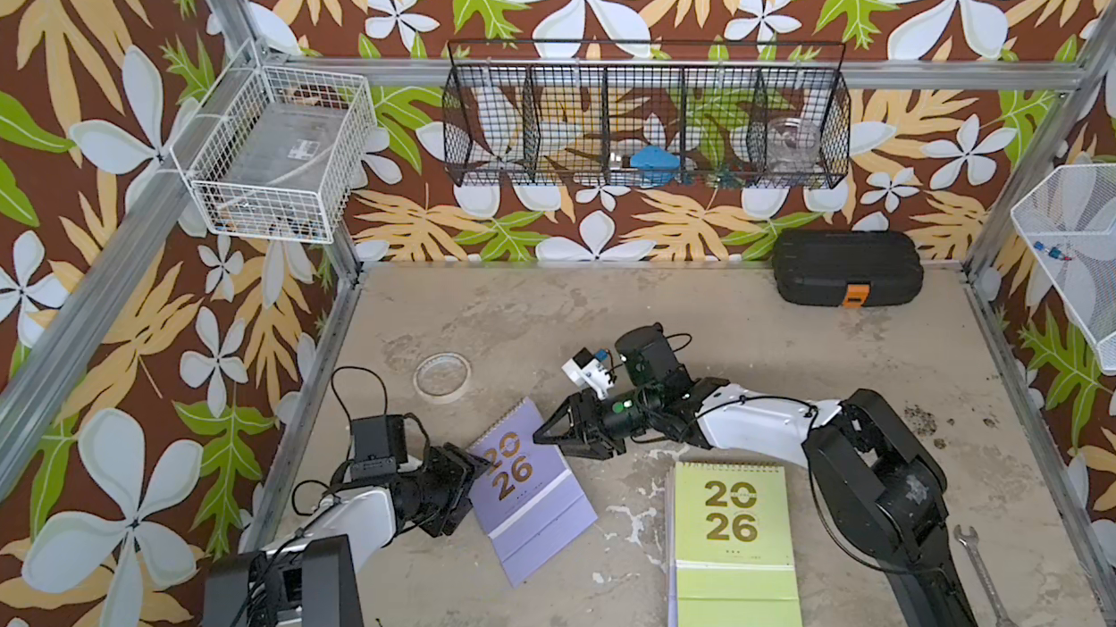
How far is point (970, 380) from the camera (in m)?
1.075
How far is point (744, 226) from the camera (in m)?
1.214
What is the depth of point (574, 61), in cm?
94.1
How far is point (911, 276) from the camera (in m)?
1.145
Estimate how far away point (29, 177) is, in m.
0.582
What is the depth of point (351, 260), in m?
1.245
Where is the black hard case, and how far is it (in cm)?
(831, 268), 116.9 cm
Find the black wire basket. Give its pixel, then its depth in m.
(561, 114), 1.014 m
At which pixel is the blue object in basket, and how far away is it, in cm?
(652, 163), 95.9 cm
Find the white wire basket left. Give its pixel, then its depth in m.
(275, 155), 0.867 m
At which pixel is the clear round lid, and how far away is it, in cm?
(443, 376), 107.5 cm
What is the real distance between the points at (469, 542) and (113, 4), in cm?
75.2
